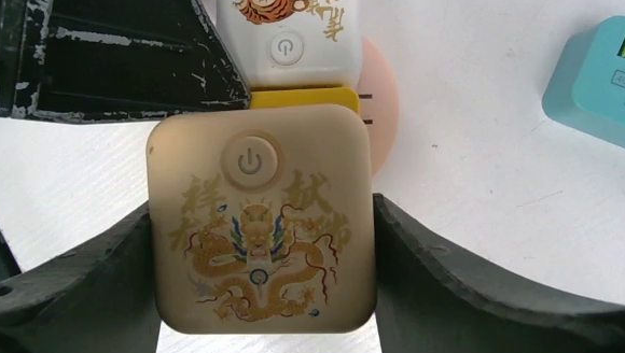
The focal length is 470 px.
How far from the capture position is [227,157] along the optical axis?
0.12 m

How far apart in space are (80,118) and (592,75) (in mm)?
218

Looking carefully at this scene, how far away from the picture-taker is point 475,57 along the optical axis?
0.26m

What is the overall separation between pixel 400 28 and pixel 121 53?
173 millimetres

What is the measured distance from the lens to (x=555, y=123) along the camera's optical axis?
0.835ft

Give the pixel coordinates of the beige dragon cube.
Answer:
(260, 222)

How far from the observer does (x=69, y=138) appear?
10.59 inches

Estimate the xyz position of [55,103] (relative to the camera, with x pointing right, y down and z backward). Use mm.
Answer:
(-68, -19, -116)

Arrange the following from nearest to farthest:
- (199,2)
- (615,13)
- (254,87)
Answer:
(199,2) < (254,87) < (615,13)

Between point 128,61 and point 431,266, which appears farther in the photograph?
point 128,61

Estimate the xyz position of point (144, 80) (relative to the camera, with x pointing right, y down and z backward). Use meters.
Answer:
(-0.051, -0.029, -0.136)

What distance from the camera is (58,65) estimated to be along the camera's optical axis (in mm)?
115

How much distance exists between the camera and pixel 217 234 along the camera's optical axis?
0.12m

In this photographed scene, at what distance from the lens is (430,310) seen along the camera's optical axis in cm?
9.3

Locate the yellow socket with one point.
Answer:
(301, 97)

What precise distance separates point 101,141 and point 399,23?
185 mm

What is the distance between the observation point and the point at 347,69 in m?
0.17

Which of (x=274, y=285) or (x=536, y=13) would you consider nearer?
(x=274, y=285)

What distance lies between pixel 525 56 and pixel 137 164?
0.22 metres
